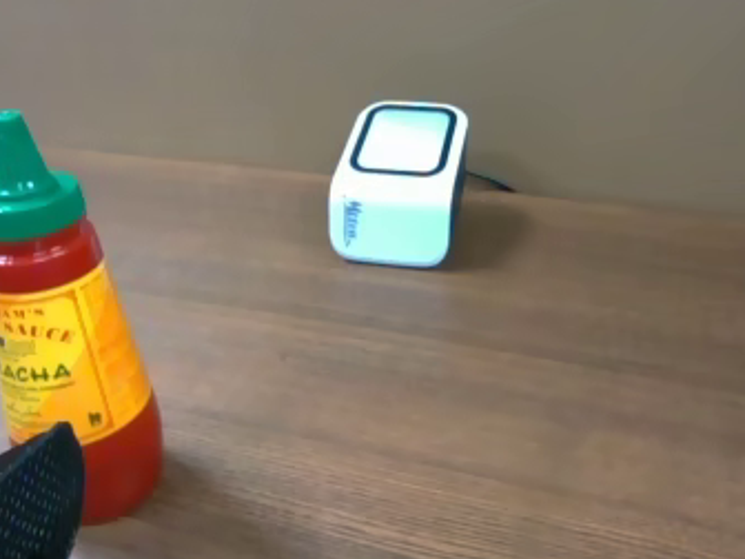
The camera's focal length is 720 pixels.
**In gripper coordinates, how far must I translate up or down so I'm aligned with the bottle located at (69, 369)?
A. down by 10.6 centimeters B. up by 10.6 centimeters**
A

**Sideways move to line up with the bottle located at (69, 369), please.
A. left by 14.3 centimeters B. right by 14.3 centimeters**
A

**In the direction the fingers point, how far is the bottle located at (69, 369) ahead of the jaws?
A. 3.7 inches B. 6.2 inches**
B

